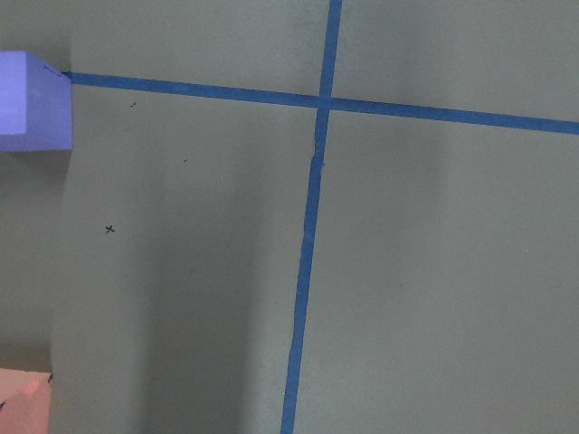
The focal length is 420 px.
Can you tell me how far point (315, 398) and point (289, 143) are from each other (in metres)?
0.211

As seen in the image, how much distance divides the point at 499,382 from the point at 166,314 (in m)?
0.279

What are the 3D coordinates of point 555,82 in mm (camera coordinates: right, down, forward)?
(220, -111, 346)

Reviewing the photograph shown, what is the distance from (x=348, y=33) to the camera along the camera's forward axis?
1.150ft

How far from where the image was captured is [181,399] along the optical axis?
1.130 feet

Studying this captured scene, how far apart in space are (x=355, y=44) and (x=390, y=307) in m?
0.221

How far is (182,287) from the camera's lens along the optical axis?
34.7cm

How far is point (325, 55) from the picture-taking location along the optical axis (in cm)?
35.0

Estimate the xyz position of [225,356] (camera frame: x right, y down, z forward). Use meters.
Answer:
(-0.053, 0.116, 0.345)

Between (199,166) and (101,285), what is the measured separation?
0.128 m

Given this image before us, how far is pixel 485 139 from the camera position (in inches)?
13.61

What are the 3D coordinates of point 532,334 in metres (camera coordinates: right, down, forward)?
(0.197, 0.098, 0.341)

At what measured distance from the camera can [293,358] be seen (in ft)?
1.127

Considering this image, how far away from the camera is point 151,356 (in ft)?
1.135

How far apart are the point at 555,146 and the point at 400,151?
5.02 inches

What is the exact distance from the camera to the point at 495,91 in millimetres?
347

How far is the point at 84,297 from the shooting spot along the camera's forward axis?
0.348 meters

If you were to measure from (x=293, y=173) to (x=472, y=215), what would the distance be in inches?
5.97
